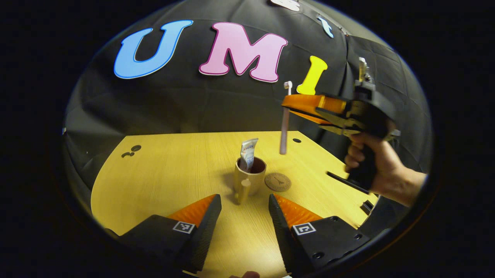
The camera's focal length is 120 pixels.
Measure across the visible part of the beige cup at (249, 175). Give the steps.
True span ≈ 7.6 cm
Opposite edges: (233, 173), (263, 177)
Apparent span = √((263 − 233)² + (177 − 173)²) = 30 px
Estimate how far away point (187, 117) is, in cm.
50.0
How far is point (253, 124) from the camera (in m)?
0.643
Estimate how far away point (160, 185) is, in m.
0.280
